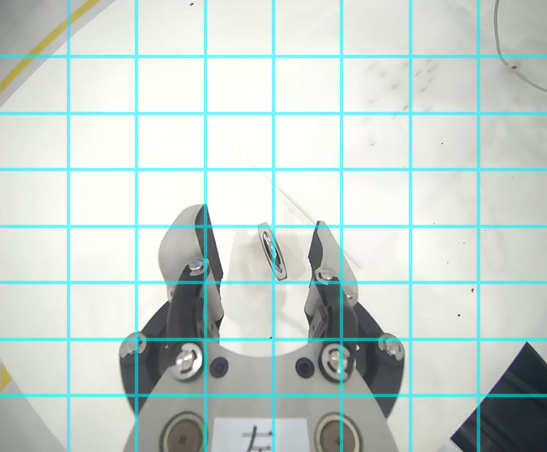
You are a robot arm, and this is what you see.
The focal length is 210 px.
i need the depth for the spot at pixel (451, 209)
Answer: Approx. 18.4 cm
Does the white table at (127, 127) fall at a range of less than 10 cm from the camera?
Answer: No
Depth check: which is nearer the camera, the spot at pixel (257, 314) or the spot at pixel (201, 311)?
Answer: The spot at pixel (201, 311)
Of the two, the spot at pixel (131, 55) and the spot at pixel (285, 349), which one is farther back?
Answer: The spot at pixel (131, 55)
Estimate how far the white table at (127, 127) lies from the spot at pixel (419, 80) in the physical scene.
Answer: Approx. 29.9 cm
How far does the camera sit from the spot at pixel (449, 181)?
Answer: Approx. 18.6 cm
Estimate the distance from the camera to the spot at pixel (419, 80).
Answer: Approx. 19.5 cm
